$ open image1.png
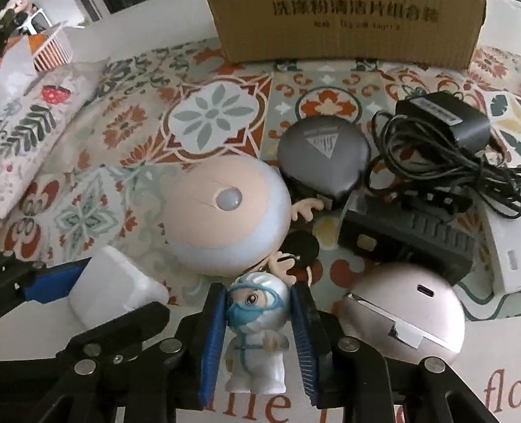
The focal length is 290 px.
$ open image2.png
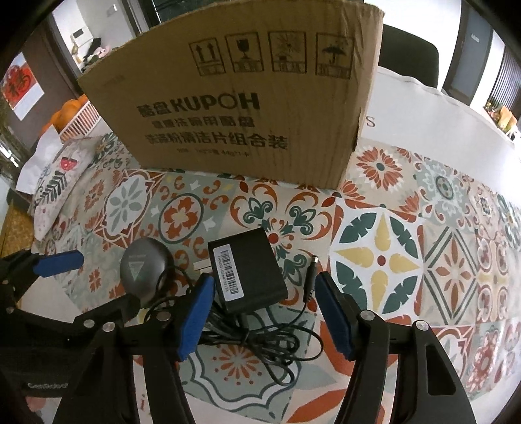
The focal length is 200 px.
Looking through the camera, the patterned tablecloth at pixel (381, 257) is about 14.1 cm away.
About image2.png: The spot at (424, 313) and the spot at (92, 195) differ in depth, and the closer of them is the spot at (424, 313).
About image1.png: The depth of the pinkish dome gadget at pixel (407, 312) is 10.2 cm.
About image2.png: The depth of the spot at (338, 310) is 7.9 cm.
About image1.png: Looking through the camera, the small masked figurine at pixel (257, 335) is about 10.4 cm away.
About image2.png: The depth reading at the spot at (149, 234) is 17.7 cm.
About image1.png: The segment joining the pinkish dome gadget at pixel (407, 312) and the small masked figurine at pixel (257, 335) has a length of 6.2 cm.
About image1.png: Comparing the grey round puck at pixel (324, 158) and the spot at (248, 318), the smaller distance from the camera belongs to the spot at (248, 318).
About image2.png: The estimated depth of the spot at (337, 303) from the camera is 8.4 cm.
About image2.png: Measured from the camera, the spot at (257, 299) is 11.2 cm away.
